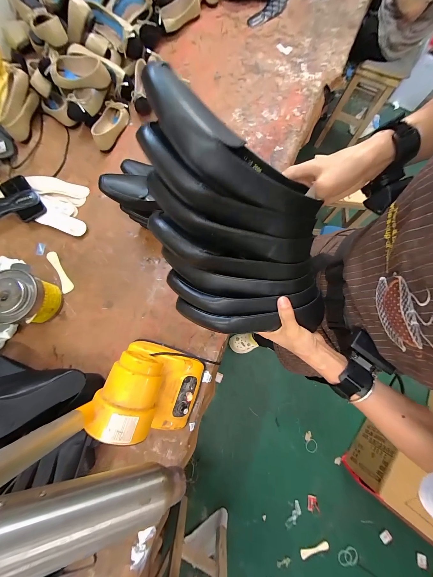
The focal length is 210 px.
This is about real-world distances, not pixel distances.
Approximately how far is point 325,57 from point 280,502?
218.4 centimetres

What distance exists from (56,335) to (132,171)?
544mm

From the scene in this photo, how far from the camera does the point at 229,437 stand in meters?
1.390

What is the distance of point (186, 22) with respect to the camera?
2.849 feet

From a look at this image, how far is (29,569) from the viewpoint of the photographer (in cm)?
15.7

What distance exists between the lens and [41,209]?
0.671 meters

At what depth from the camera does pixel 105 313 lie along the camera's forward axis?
2.038 ft

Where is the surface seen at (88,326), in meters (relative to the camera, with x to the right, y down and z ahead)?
(-0.376, 0.113, 0.614)

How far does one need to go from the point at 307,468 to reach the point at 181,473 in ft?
4.880

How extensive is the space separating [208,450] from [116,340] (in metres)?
1.109

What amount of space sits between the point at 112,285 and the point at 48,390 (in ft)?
0.995

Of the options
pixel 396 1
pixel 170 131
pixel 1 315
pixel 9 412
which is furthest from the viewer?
pixel 396 1

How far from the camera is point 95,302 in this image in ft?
2.067

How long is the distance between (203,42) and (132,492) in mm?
1403

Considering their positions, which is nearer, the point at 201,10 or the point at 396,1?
the point at 201,10

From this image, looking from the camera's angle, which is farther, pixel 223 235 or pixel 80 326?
pixel 80 326

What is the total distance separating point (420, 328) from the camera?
19.1cm

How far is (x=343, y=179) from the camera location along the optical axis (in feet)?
0.766

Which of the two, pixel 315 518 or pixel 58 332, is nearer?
pixel 58 332

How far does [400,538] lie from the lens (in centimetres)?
112.1

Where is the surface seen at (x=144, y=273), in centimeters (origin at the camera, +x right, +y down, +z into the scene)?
(-22.1, -4.7, 64.7)

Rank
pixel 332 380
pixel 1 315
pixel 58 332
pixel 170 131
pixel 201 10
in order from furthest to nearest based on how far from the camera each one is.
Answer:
1. pixel 201 10
2. pixel 58 332
3. pixel 1 315
4. pixel 332 380
5. pixel 170 131

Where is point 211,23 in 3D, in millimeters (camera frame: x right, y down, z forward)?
(-19, -1116, 880)
